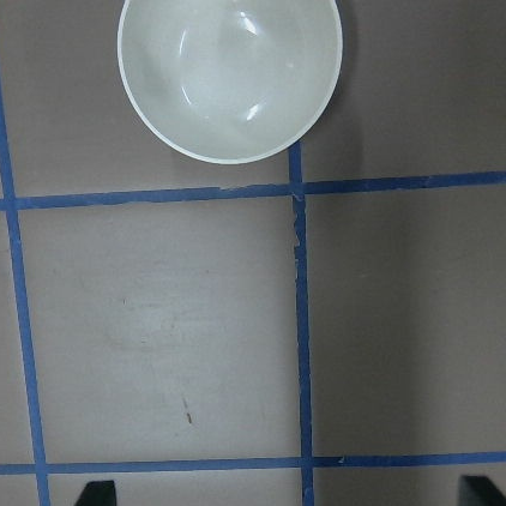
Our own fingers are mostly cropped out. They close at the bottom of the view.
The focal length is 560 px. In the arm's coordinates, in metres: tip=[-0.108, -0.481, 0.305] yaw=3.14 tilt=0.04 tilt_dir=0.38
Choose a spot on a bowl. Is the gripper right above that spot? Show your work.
Bowl: pixel (228, 78)
Spot straight below the gripper: (272, 310)
Offset right in the picture ≈ -0.031 m
Offset up in the picture ≈ 0.187 m
Picture right, in the arm's axes = (cos(yaw), sin(yaw)) = (cos(3.14), sin(3.14)) = (-1.000, 0.002)
Picture up, in the arm's axes = (-sin(yaw), cos(yaw)) = (-0.002, -1.000)
Move = offset right × picture right + offset up × picture up = -0.031 × (-1.000, 0.002) + 0.187 × (-0.002, -1.000) = (0.031, -0.187) m
Target = tip + move = (-0.108, -0.481) + (0.031, -0.187) = (-0.077, -0.668) m
Distance to move = √(0.031² + (-0.187)²) = 0.190 m
Lined up (within 0.02 m)? 0.190 ≥ 0.02, so no
